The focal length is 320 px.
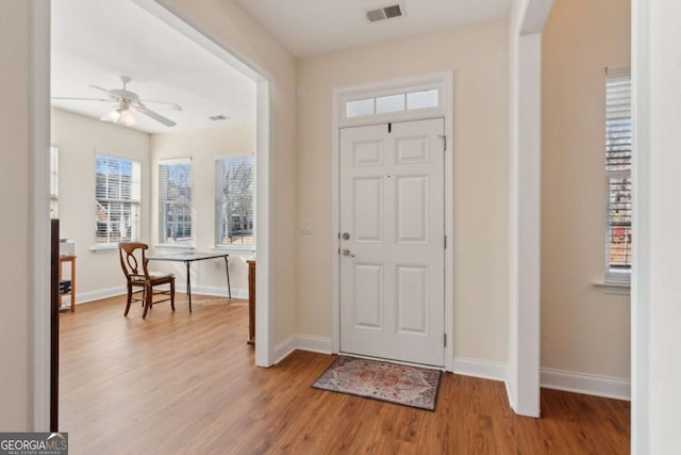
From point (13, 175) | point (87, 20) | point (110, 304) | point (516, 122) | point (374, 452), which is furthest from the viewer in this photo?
point (110, 304)

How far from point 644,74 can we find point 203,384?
2896 millimetres

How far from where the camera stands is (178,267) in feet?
18.8

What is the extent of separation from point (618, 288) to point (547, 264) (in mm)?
460

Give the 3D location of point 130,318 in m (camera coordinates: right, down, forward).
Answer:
(-2.73, 1.18, 4.18)

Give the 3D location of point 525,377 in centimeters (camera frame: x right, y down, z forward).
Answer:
(119, 97, 207)

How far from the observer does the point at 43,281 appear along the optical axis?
1.26 m

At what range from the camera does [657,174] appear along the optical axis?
1.99 feet

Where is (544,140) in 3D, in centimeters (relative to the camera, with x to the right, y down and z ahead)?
(154, -66, 243)

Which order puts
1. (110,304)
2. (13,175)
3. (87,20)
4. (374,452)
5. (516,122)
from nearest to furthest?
(13,175), (374,452), (516,122), (87,20), (110,304)

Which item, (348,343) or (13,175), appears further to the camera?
(348,343)

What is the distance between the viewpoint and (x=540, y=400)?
220cm

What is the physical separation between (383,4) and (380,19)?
190 mm

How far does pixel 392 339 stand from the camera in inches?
114

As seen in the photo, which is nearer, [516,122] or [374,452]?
[374,452]

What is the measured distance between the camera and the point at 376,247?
296cm

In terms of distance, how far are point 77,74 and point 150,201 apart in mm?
2822

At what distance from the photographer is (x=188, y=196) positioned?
5.75m

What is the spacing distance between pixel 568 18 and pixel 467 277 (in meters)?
2.09

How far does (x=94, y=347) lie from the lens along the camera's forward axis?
3.16 m

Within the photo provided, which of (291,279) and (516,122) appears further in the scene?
(291,279)

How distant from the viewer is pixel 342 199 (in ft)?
10.1

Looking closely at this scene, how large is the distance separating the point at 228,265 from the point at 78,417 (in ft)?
11.3
